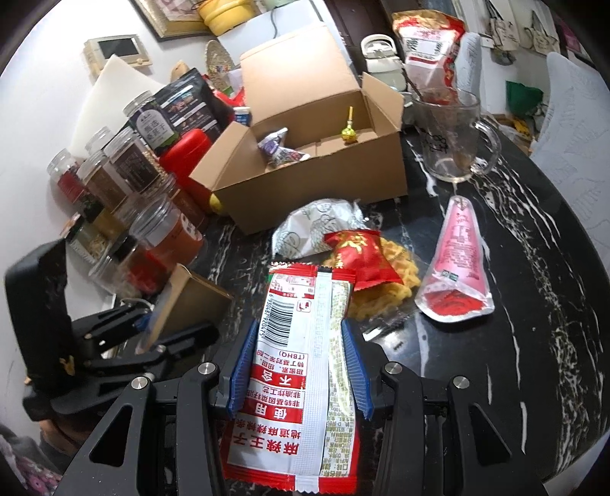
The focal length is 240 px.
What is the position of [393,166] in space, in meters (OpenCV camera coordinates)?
(0.104, -0.105, 0.233)

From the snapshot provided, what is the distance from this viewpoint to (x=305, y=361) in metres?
0.101

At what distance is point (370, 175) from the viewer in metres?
0.243

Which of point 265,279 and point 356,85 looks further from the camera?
point 356,85

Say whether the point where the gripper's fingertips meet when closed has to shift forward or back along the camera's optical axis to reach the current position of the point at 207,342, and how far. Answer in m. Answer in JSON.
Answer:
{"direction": "forward", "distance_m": 0.032}

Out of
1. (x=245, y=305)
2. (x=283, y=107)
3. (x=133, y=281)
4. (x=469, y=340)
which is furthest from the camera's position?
(x=283, y=107)

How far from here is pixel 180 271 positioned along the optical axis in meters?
0.160

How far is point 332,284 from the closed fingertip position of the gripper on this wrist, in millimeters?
33

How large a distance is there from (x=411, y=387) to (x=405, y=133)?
0.423 m

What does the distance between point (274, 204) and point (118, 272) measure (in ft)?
0.996

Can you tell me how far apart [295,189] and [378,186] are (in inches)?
3.85

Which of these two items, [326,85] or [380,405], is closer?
[380,405]

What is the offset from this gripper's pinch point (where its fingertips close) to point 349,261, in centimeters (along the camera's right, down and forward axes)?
(3.3, -3.6, 3.3)

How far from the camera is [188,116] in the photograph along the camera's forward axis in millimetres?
376

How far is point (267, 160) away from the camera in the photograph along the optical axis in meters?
0.466

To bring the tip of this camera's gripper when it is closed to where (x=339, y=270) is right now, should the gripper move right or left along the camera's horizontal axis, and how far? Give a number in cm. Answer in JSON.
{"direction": "right", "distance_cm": 2.4}

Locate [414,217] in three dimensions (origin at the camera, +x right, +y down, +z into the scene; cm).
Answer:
(12.8, -4.9, 23.9)

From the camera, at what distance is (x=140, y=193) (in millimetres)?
305

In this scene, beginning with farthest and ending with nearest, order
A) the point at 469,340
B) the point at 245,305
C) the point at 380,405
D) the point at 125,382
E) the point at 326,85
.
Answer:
the point at 326,85 > the point at 245,305 > the point at 469,340 > the point at 125,382 > the point at 380,405

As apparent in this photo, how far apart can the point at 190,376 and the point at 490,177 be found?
0.364 m

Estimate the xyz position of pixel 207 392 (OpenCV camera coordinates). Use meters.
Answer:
(-0.032, 0.045, 0.066)

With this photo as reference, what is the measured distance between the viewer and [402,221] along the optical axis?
24.2 cm

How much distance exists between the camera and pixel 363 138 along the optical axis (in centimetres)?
37.9

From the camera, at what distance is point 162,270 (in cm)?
34.6

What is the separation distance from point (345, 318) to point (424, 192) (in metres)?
0.217

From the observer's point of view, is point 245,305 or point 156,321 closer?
point 156,321

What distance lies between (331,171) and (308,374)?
0.677 ft
